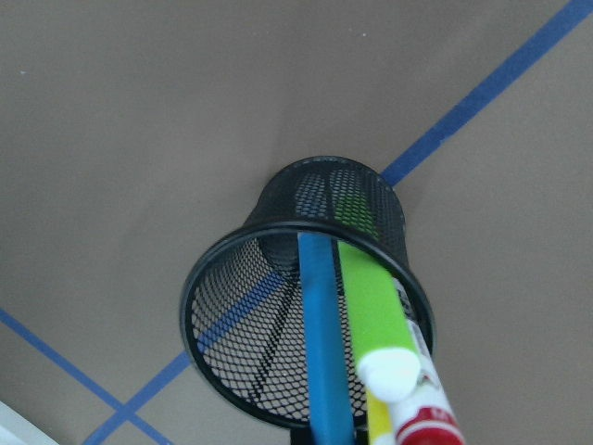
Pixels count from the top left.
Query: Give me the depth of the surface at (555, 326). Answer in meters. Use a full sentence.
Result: The picture puts the surface at (555, 326) at a depth of 0.233 m.
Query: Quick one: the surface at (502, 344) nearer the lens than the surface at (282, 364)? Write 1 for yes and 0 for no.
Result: 0
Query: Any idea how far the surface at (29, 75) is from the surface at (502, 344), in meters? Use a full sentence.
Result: distance from the surface at (29, 75) to the surface at (502, 344) is roughly 0.301 m
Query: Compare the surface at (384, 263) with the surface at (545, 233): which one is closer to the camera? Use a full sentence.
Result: Looking at the surface at (384, 263) and the surface at (545, 233), the camera sits closer to the surface at (384, 263).
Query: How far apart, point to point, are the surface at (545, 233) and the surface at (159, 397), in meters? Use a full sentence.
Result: The straight-line distance between the surface at (545, 233) and the surface at (159, 397) is 0.269 m.
